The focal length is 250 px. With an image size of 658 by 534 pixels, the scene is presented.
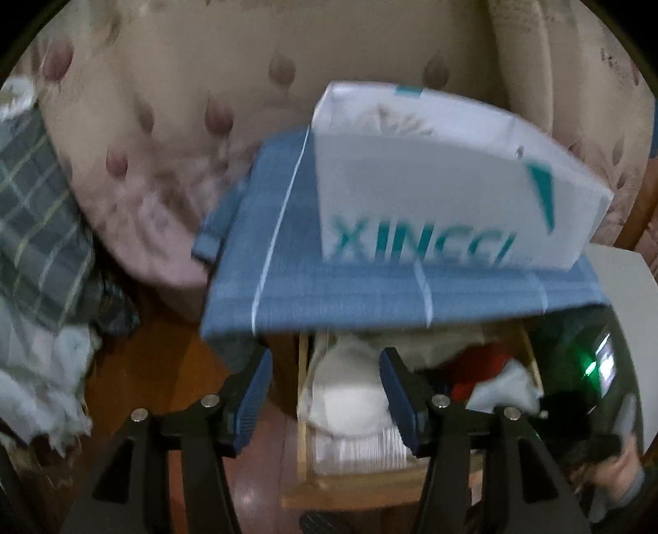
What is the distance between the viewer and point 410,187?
15.6cm

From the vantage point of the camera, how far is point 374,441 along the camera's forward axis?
300 mm

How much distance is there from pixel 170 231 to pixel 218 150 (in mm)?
227

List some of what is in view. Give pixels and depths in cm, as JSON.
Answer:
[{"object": "open pale wooden drawer", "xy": [303, 414], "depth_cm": 26.9}, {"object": "ribbed white folded garment", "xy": [349, 406], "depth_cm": 27.7}]

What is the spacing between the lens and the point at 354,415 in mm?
272

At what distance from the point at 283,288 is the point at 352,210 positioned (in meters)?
0.08

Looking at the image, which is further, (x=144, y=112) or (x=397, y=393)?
(x=144, y=112)

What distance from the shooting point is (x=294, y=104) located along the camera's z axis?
423 mm

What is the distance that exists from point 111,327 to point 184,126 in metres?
0.70

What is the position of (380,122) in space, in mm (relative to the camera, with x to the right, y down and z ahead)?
(80, -231, 308)

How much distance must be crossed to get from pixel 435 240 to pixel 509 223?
0.07m

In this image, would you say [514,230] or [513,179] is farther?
[514,230]

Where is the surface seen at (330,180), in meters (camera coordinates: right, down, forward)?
(0.004, -0.067, 0.159)

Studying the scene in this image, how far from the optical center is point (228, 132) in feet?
1.42

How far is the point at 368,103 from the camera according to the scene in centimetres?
28.8

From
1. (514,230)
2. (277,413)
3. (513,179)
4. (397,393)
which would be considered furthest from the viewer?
(277,413)

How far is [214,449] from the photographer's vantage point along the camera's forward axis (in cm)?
5.4

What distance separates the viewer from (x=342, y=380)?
0.29 meters
